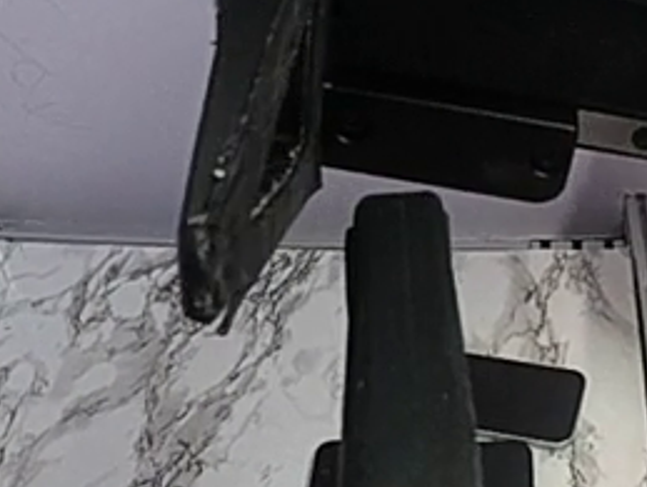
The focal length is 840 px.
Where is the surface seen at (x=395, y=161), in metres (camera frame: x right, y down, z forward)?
(0.015, -0.017, 0.170)

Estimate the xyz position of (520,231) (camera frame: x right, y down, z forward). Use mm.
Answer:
(189, -11, 795)

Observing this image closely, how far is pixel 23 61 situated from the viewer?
826mm

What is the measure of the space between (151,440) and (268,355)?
0.119m

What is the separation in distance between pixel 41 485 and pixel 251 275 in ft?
1.801

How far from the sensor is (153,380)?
67.0cm

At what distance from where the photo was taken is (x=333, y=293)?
72.2 centimetres

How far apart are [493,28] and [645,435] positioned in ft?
1.531

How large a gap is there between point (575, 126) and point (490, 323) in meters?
0.522

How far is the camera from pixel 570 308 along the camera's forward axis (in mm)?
658

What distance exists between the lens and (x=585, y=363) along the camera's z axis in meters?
0.610

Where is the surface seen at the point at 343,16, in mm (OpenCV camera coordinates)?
(4, -45, 163)

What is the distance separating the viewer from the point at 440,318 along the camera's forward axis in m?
0.080

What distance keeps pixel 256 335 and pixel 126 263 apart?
183 millimetres

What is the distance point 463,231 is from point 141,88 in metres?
0.344

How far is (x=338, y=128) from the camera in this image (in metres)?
0.169

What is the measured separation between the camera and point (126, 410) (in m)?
0.647

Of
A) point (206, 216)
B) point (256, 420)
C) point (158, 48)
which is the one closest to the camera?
point (206, 216)

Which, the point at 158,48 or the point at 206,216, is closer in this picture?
the point at 206,216

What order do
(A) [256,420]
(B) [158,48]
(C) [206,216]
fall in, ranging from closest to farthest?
(C) [206,216]
(A) [256,420]
(B) [158,48]

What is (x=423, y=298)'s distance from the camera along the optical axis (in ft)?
0.270

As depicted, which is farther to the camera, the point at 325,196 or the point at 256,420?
the point at 325,196
